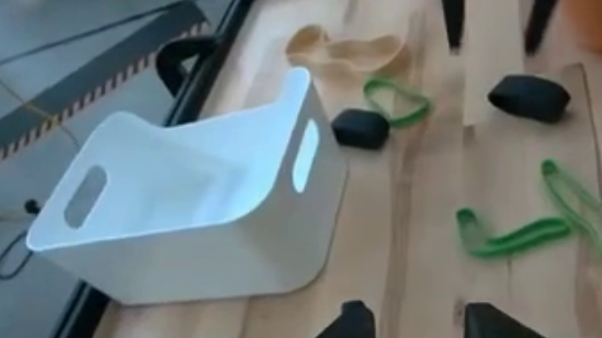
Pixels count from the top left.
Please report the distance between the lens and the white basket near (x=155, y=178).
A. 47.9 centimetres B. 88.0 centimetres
A

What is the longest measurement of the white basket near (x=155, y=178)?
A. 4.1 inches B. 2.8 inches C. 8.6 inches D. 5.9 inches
C

